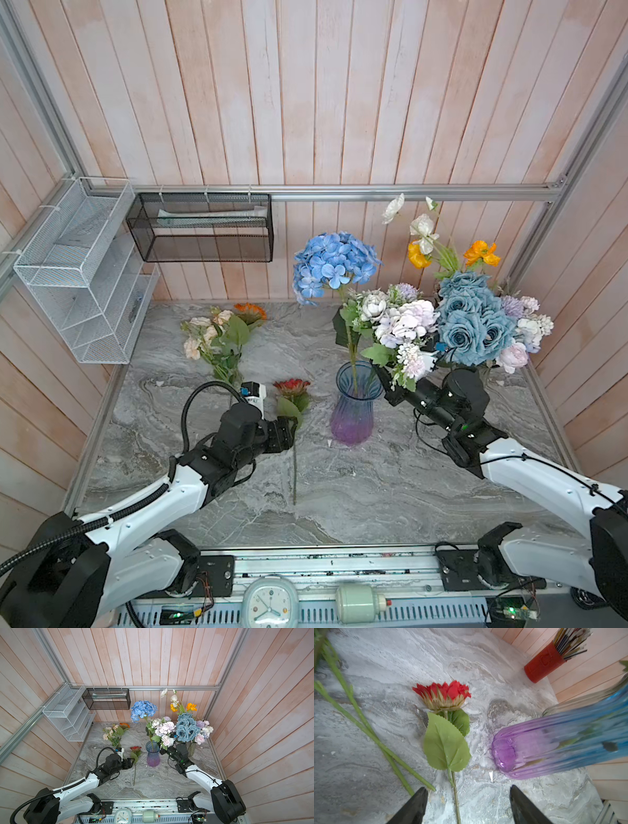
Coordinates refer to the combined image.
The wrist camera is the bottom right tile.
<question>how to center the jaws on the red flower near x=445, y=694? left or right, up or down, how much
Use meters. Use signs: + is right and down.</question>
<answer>-0.031, -0.058</answer>
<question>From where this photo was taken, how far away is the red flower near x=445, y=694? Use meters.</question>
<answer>0.159</answer>
